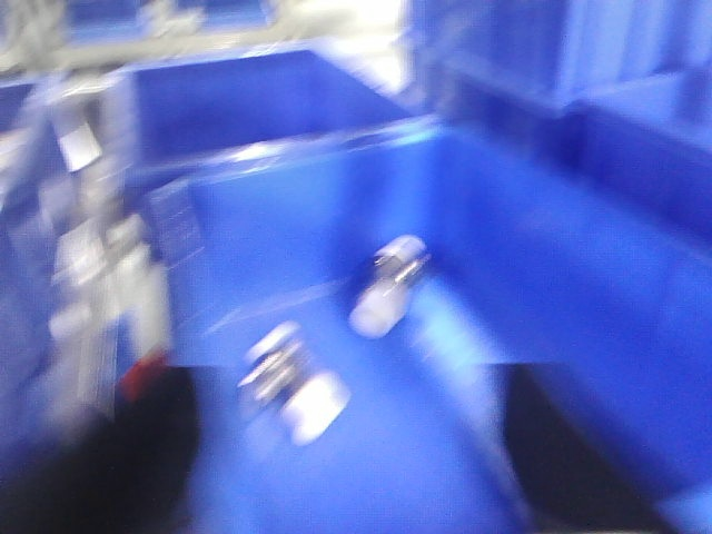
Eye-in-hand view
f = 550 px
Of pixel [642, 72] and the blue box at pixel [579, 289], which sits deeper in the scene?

Pixel [642, 72].

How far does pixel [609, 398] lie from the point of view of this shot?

42.7 centimeters.

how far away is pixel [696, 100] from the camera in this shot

66.6 centimeters.

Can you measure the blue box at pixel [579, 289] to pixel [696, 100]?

38.8 centimeters.

